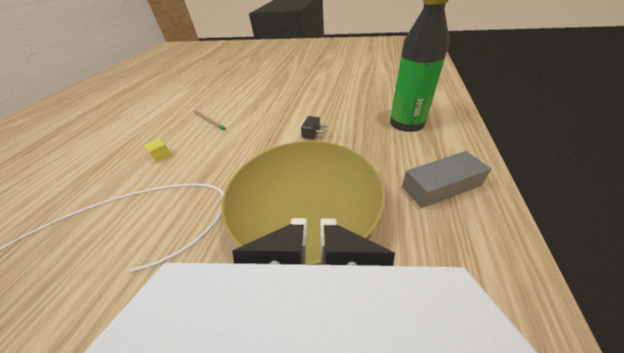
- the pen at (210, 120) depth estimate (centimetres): 47.3
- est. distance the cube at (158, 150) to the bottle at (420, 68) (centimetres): 42.4
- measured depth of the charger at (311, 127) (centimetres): 39.3
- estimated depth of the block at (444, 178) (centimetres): 28.2
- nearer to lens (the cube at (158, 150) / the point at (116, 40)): cube at (158, 150)
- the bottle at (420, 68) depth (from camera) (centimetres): 33.1
